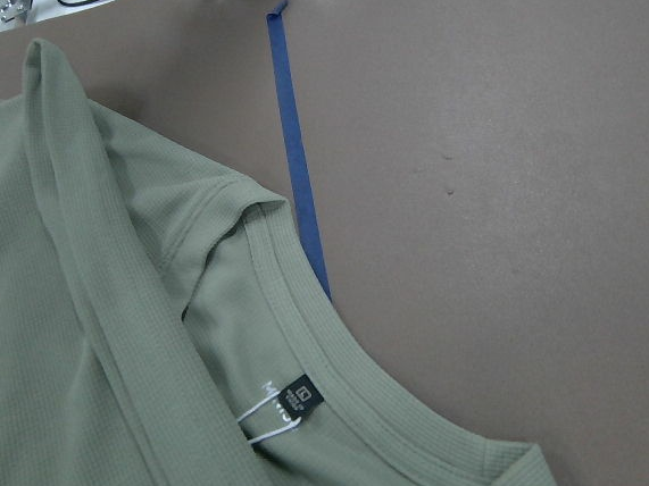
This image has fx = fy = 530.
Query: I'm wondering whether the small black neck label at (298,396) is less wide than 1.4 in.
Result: yes
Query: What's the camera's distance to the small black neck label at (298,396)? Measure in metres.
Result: Roughly 0.229 m from the viewpoint.
